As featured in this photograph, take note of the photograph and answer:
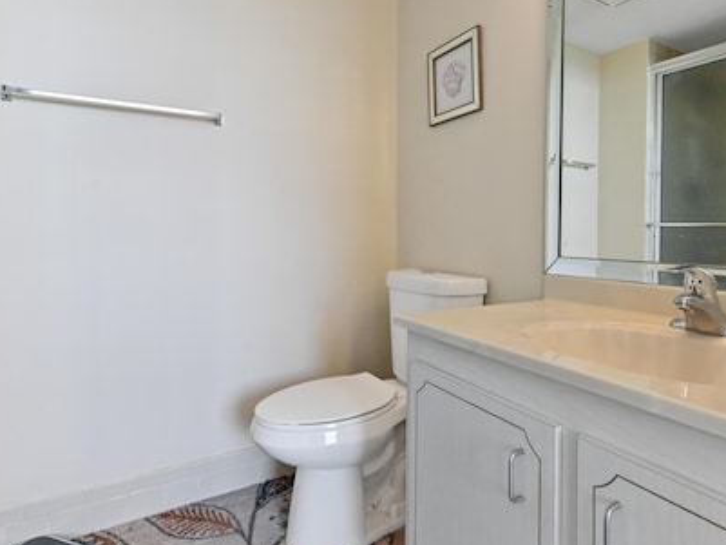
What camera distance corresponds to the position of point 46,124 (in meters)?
1.45

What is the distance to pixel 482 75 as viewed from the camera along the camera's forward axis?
5.11ft

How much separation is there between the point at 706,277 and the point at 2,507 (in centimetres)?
199

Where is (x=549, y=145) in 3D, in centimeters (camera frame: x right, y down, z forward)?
(57, -39, 133)

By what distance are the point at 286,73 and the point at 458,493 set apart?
5.22 feet

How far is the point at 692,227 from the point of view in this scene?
1.05 m

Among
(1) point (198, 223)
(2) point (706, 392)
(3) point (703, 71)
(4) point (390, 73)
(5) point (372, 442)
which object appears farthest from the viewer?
(4) point (390, 73)

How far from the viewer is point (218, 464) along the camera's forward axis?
180 centimetres

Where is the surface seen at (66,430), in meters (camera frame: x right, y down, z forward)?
(-0.94, 0.49, 1.56)

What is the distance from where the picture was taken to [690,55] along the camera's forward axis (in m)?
1.02

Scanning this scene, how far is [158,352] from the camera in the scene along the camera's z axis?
1.68 metres

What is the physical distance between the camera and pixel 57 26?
143cm

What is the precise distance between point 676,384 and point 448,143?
1.31 metres

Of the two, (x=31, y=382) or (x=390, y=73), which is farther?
(x=390, y=73)

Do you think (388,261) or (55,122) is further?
(388,261)

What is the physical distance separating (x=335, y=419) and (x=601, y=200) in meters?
0.99

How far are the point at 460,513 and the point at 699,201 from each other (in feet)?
2.94

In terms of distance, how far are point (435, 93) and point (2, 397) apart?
178cm

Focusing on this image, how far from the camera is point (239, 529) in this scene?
1.61 m

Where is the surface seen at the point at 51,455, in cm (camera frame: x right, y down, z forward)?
(-97, 56, 155)

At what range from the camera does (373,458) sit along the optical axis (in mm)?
1545

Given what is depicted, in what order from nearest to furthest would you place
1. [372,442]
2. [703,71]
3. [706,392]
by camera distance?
1. [706,392]
2. [703,71]
3. [372,442]

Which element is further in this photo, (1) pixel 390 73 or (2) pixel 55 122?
(1) pixel 390 73
